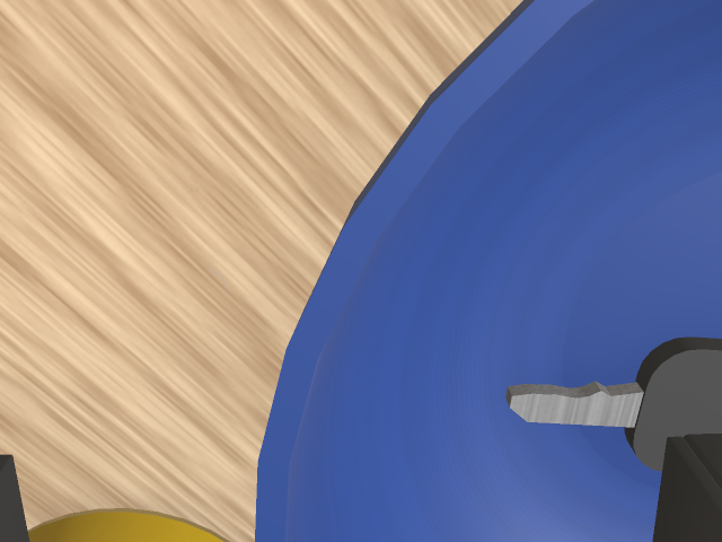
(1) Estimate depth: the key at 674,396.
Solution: 4.8 inches.
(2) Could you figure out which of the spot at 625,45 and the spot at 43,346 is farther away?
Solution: The spot at 43,346.
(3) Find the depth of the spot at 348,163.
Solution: 4.5 inches.
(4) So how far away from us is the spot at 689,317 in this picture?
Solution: 4.8 inches.
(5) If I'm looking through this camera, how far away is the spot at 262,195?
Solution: 4.5 inches.
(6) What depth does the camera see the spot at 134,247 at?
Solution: 4.6 inches.
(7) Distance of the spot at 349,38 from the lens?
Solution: 4.2 inches.
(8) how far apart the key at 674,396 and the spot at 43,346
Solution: 3.7 inches.
